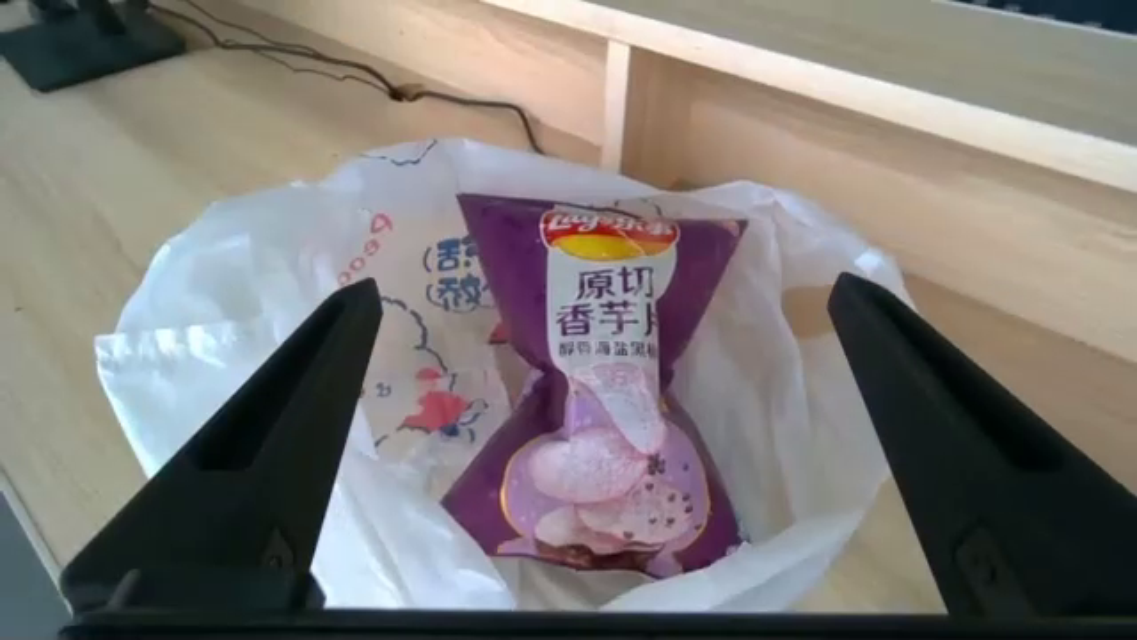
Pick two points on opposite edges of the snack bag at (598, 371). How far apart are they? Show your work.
Real size ≈ 16.3 cm
Opposite edges: (588, 567), (607, 209)
Apparent size = √((607 - 588)² + (567 - 209)²) = 359 px
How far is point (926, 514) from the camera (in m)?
0.089
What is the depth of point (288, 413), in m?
0.083
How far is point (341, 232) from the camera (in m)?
0.269
